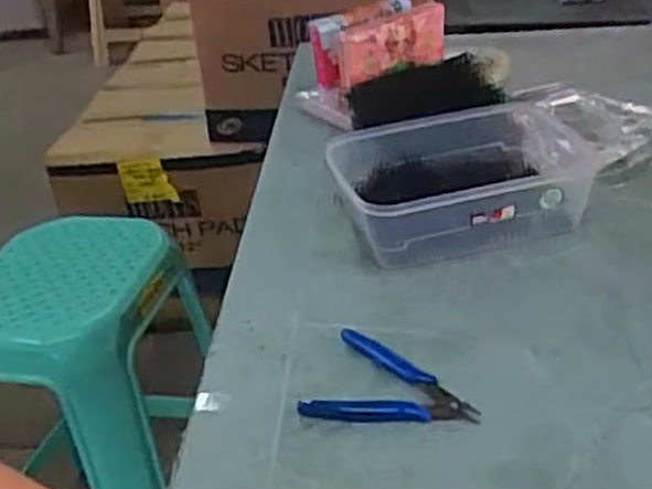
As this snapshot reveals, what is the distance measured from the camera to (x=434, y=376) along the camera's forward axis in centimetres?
63.2

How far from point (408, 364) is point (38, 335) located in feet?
2.454

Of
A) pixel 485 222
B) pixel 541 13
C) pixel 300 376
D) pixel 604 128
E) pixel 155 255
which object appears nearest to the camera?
pixel 300 376

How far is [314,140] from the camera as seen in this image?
1022 mm

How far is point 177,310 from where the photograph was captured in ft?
6.669

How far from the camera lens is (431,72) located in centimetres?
104.1

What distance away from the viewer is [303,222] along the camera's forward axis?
85.9cm

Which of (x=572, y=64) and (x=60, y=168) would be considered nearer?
(x=572, y=64)

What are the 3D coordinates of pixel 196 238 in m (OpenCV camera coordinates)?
(-0.294, -0.014, 1.993)

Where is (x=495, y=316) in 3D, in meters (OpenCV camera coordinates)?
(0.144, 0.061, 0.722)

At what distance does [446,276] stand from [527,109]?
27.9 cm

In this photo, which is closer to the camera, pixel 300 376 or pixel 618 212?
pixel 300 376

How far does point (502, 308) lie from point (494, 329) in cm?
2.8

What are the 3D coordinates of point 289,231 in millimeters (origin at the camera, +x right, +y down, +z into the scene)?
(-36, -13, 853)

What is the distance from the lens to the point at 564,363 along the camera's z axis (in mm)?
657

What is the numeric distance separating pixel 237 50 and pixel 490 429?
1.372m

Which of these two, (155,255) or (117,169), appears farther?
(117,169)

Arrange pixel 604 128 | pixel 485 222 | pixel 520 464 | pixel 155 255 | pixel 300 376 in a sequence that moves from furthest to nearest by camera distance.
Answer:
pixel 155 255
pixel 604 128
pixel 485 222
pixel 300 376
pixel 520 464

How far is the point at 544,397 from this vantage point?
62.3 centimetres

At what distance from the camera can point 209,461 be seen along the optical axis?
617mm

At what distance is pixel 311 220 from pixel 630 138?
0.406 metres

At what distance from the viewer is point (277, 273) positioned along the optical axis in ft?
2.635

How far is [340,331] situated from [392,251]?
9.7 cm
